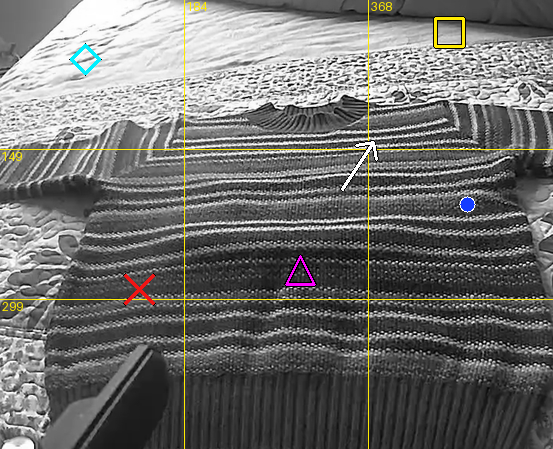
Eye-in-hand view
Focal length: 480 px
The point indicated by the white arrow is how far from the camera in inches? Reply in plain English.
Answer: Estimated at 24.1 in.
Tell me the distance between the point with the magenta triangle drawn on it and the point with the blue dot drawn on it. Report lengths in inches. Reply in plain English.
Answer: Around 7.6 in.
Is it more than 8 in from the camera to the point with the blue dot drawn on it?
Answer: Yes
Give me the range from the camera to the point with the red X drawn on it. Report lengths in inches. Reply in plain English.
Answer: Estimated at 19.0 in.
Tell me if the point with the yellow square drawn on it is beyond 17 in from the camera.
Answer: Yes
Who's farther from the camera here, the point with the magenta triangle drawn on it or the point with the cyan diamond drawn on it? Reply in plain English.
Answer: The point with the cyan diamond drawn on it, I'd say.
